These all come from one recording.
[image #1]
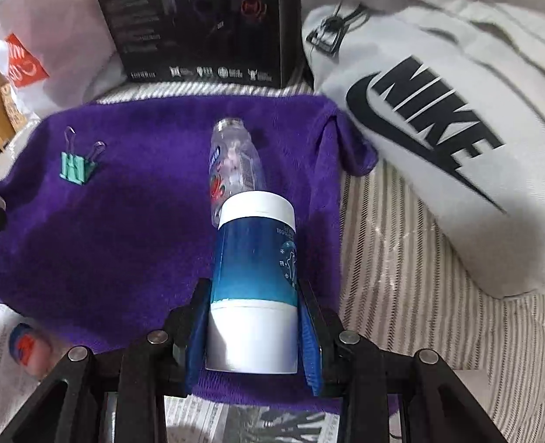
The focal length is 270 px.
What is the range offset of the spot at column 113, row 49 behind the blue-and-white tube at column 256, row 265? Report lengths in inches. About 6.1 inches.
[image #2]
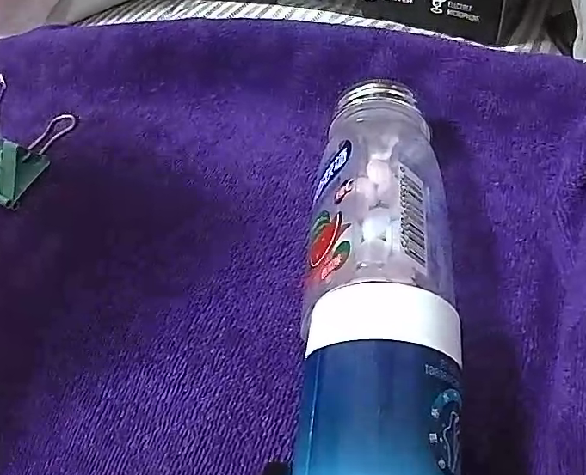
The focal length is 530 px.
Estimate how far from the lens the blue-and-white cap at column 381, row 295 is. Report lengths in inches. About 4.2 inches.
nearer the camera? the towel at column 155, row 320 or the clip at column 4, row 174 The towel.
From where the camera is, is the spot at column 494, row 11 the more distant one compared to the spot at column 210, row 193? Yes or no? Yes.
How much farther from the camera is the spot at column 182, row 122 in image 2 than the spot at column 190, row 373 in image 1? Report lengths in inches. 5.6 inches.
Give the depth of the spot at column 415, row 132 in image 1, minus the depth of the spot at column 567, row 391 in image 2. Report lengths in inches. 1.9 inches.
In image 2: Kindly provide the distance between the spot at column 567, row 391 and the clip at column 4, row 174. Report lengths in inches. About 8.4 inches.
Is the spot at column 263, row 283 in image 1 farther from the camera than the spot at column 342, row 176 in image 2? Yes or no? No.
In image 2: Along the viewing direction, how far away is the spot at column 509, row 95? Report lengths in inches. About 6.3 inches.
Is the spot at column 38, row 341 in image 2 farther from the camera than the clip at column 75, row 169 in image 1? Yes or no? No.
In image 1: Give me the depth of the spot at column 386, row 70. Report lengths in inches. About 6.0 inches.
